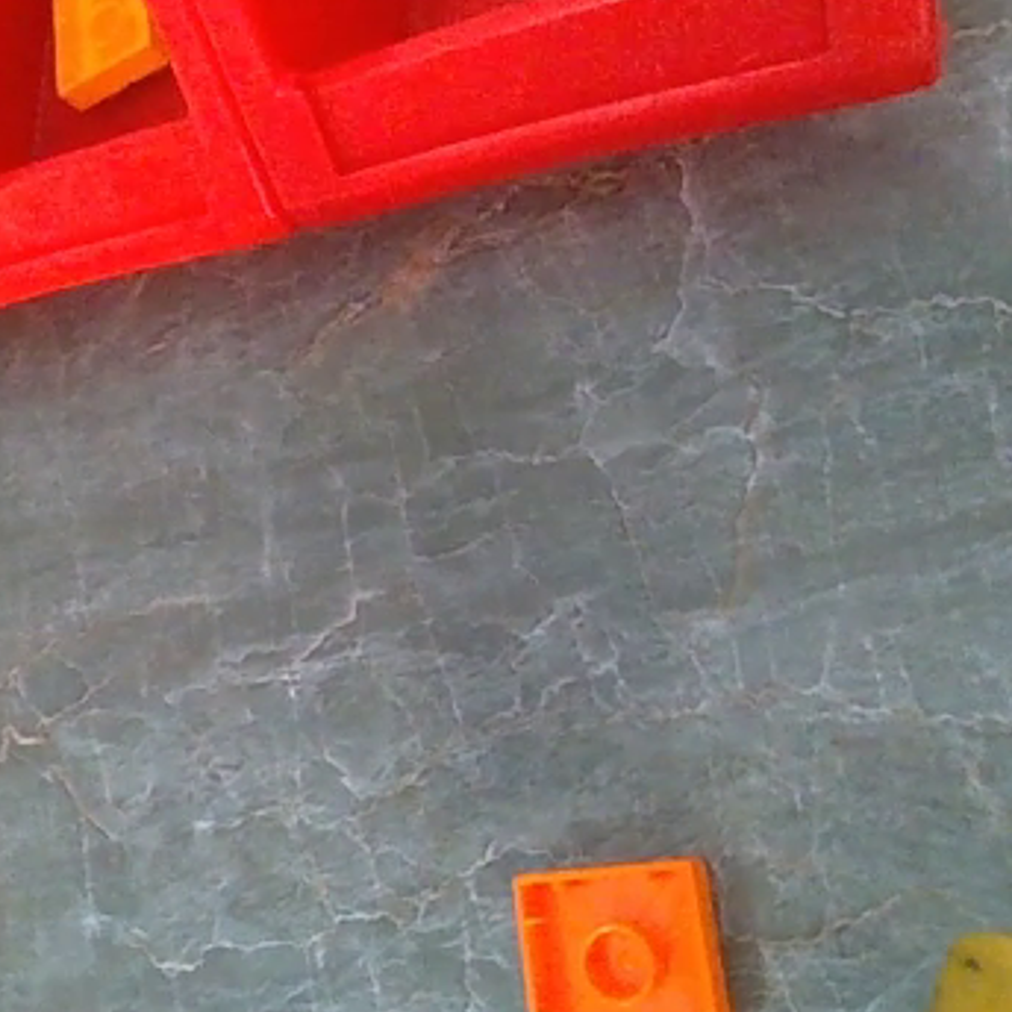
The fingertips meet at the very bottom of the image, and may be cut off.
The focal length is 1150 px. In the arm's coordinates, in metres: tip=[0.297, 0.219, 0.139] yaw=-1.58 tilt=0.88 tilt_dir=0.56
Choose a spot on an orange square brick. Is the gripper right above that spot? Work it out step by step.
Orange square brick: at (619, 942)
Going straight down, the gripper lands at: (748, 920)
Offset right in the picture ~ -0.020 m
Offset up in the picture ~ -0.004 m
Picture right, in the arm's axes = (cos(yaw), sin(yaw)) = (cos(-1.58), sin(-1.58)) = (-0.009, -1.000)
Picture up, in the arm's axes = (-sin(yaw), cos(yaw)) = (1.000, -0.009)
Move = offset right * picture right + offset up * picture up = -0.020 * (-0.009, -1.000) + (-0.004) * (1.000, -0.009) = (-0.004, 0.020) m
Goal = tip + move = (0.297, 0.219) + (-0.004, 0.020) = (0.293, 0.239) m
Length of the move = sqrt((-0.004)**2 + 0.020**2) = 0.02040 m
Lined up (within 0.02 m)? 0.02040 >= 0.02, so no
